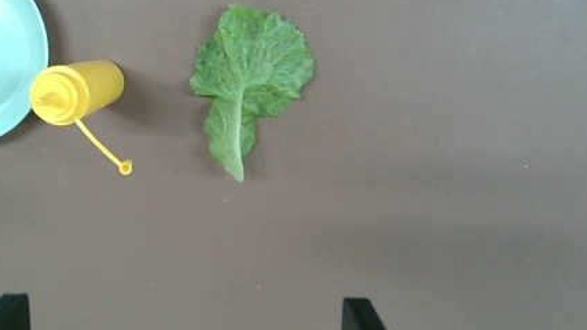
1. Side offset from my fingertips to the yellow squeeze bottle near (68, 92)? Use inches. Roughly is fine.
4 inches to the left
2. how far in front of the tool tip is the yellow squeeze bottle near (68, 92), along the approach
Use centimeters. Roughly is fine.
25 centimeters
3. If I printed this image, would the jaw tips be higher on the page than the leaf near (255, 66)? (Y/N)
N
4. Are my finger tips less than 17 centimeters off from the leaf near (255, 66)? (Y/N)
N
